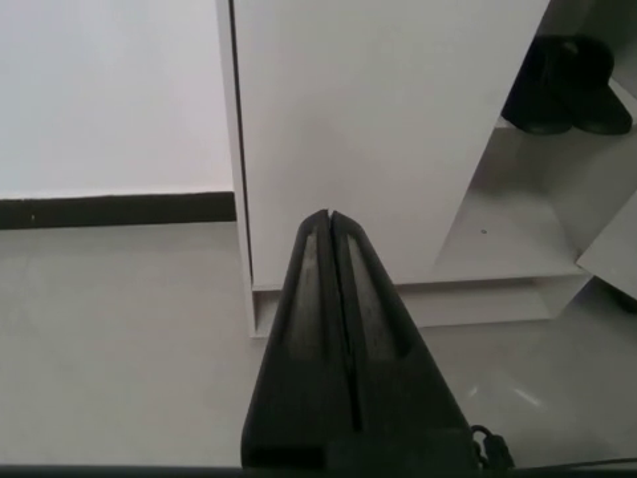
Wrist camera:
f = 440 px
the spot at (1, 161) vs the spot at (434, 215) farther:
spot at (1, 161)
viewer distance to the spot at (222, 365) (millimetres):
522
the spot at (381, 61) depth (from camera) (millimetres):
283
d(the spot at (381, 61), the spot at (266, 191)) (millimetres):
131
